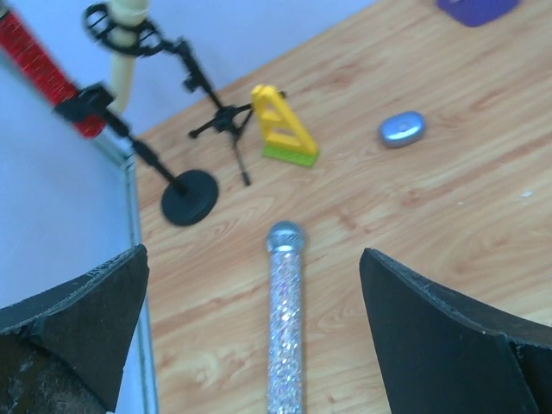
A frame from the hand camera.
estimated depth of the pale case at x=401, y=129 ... 0.529 meters
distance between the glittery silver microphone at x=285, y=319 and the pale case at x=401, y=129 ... 0.304 meters
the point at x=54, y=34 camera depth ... 0.608 meters
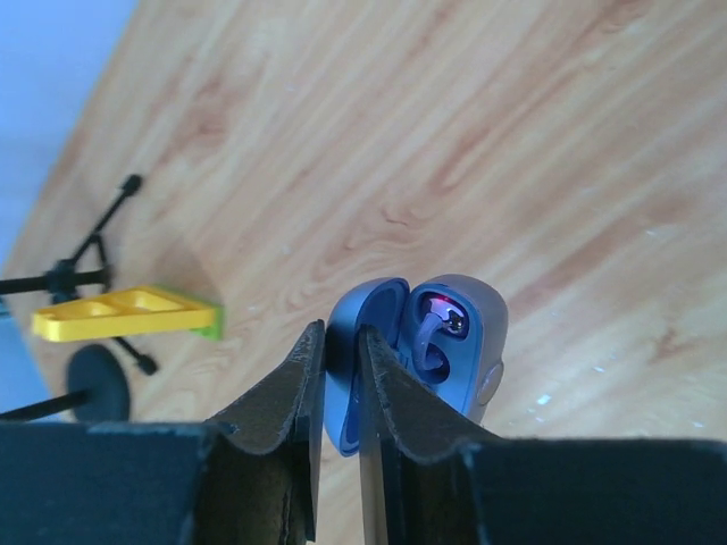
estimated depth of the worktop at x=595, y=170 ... 0.282 meters
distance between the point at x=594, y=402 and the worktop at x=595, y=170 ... 0.135 meters
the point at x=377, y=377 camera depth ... 0.100 meters
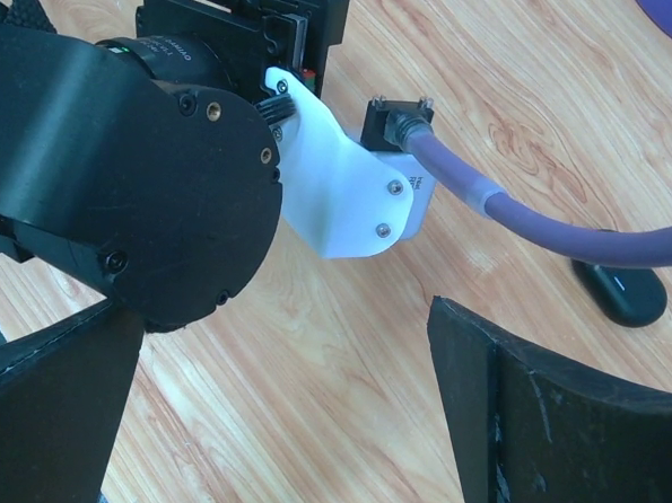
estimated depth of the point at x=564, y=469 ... 0.073 meters
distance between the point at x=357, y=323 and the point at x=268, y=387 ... 0.073 meters
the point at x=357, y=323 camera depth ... 0.325 meters
